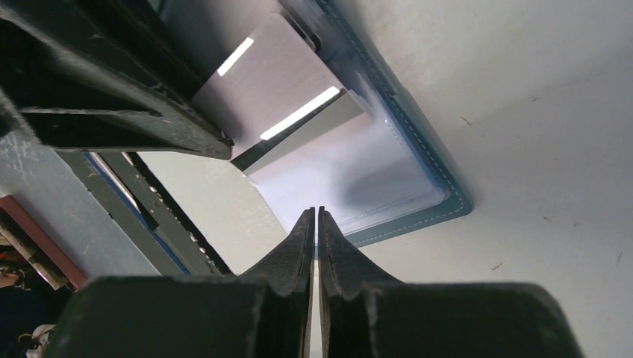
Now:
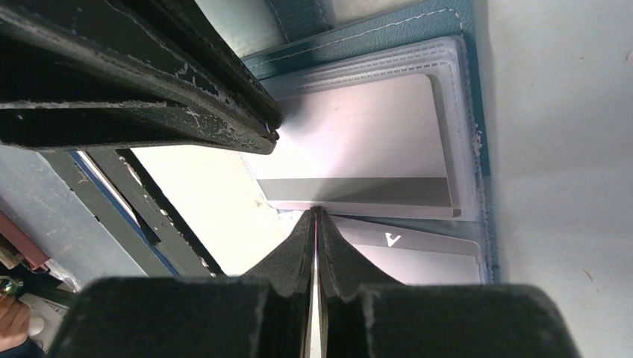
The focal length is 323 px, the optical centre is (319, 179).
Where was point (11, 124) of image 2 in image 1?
moved
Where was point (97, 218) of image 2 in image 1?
[110, 216]
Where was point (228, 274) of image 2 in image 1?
[212, 244]
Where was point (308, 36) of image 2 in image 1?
out of view
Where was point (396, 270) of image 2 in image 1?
[315, 172]
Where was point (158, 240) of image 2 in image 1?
[156, 224]
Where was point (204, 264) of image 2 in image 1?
[193, 238]
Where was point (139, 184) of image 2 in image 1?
[131, 164]
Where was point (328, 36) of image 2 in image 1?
out of view
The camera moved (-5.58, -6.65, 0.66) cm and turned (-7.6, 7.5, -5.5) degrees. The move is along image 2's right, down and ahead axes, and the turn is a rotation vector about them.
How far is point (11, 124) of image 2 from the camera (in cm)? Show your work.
Same point in image 1: it moved, so can't triangulate
Depth by eye ~ 9.1 cm
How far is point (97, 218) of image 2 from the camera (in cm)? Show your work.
Same point in image 1: (110, 216)
Lens distortion: small
Without the rotation = (110, 216) rotated by (7.6, -7.5, 5.5) degrees = (44, 150)
Parallax in y = 150 - 218 = -68 px
Pixels from centre = 150 - 179 = -29 px
Depth = (focal length * move down - pixels from centre * move ahead) / parallax = (323 * (-6.65) - (-29) * 0.66) / (-68) = (-2147.95 - (-19.14)) / (-68) = -2128.81 / (-68) = 31.3 cm
